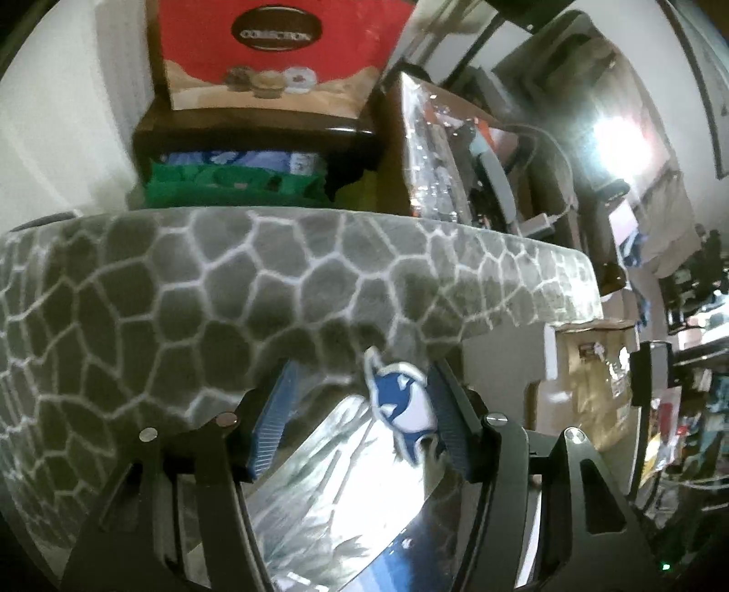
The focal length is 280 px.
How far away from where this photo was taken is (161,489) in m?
0.044

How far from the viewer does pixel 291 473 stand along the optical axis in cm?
11.2

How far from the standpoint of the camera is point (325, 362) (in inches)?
5.17

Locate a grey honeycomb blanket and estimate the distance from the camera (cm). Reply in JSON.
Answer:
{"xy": [181, 292], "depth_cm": 11.5}

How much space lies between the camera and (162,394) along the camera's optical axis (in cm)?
10.1

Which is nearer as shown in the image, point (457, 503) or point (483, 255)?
point (457, 503)

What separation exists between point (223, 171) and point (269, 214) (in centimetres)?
33.5

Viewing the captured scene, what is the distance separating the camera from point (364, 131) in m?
0.428

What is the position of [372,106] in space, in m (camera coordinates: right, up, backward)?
(0.020, 0.360, -0.454)

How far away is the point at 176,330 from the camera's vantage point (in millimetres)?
111

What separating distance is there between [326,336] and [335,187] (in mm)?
493

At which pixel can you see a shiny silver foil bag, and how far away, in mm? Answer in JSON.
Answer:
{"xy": [337, 483], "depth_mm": 115}

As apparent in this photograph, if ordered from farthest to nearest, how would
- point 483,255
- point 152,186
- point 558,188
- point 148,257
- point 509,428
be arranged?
point 558,188 → point 152,186 → point 483,255 → point 148,257 → point 509,428

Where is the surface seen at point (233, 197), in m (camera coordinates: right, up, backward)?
(-0.196, 0.147, -0.381)

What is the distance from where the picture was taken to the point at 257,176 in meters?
0.404

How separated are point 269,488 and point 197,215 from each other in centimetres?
14.2

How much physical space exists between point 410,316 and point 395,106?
1.382 ft

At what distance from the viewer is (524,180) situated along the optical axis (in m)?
0.529
